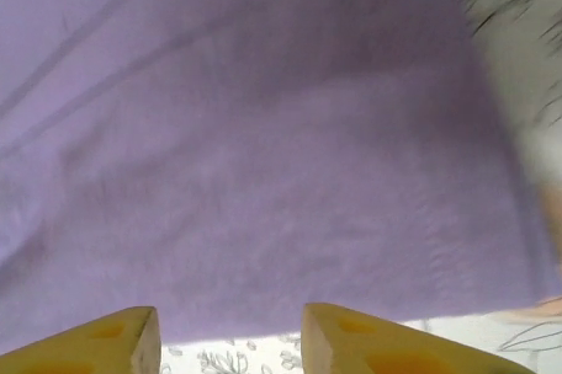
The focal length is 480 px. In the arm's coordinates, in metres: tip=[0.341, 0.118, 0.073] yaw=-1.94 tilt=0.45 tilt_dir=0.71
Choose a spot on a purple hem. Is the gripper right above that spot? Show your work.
Purple hem: pixel (234, 193)
Going straight down, the gripper lands at: (306, 217)
Gap right in the image ≈ -0.023 m
Gap up in the image ≈ 0.005 m
Image right, in the arm's axes = (cos(yaw), sin(yaw)) = (cos(-1.94), sin(-1.94)) = (-0.361, -0.933)
Image up, in the arm's axes = (-sin(yaw), cos(yaw)) = (0.933, -0.361)
Move = gap right × image right + gap up × image up = -0.023 × (-0.361, -0.933) + 0.005 × (0.933, -0.361) = (0.013, 0.020) m
Goal = tip + move = (0.341, 0.118) + (0.013, 0.020) = (0.354, 0.138) m
Distance to move = √(0.013² + 0.020²) = 0.024 m
Lined up (within 0.02 m)? 0.024 ≥ 0.02, so no
